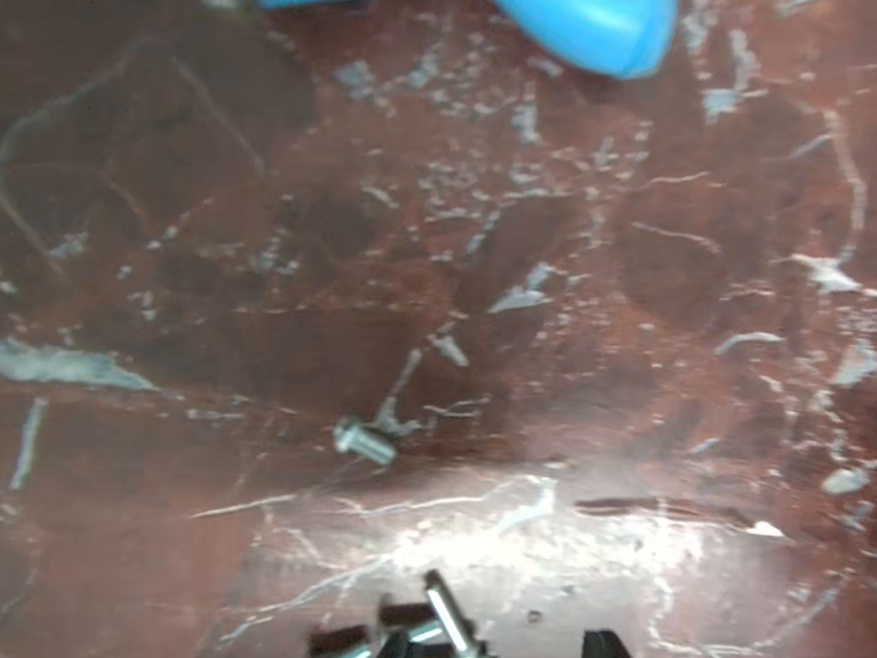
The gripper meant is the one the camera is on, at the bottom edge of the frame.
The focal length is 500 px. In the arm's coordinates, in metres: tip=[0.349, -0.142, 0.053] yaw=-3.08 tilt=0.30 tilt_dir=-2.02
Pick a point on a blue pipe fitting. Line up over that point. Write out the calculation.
Blue pipe fitting: at (593, 0)
Spot straight below the gripper: (479, 544)
Error right in the image ≈ 0.020 m
Error up in the image ≈ 0.112 m
Image right, in the arm's axes = (cos(yaw), sin(yaw)) = (cos(-3.08), sin(-3.08)) = (-0.998, -0.062)
Image up, in the arm's axes = (-sin(yaw), cos(yaw)) = (0.062, -0.998)
Move = error right * image right + error up * image up = 0.020 * (-0.998, -0.062) + 0.112 * (0.062, -0.998) = (-0.013, -0.113) m
Goal = tip + move = (0.349, -0.142) + (-0.013, -0.113) = (0.336, -0.255) m
Length of the move = sqrt((-0.013)^2 + (-0.113)^2) = 0.114 m
Lined up already (within 0.02 m)? 0.114 >= 0.02, so no
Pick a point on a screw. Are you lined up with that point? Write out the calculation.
Screw: at (355, 440)
Spot straight below the gripper: (479, 544)
Error right in the image ≈ -0.030 m
Error up in the image ≈ 0.029 m
Image right, in the arm's axes = (cos(yaw), sin(yaw)) = (cos(-3.08), sin(-3.08)) = (-0.998, -0.062)
Image up, in the arm's axes = (-sin(yaw), cos(yaw)) = (0.062, -0.998)
Move = error right * image right + error up * image up = -0.030 * (-0.998, -0.062) + 0.029 * (0.062, -0.998) = (0.032, -0.027) m
Goal = tip + move = (0.349, -0.142) + (0.032, -0.027) = (0.381, -0.169) m
Length of the move = sqrt(0.032^2 + (-0.027)^2) = 0.042 m
Lined up (within 0.02 m)? 0.042 >= 0.02, so no
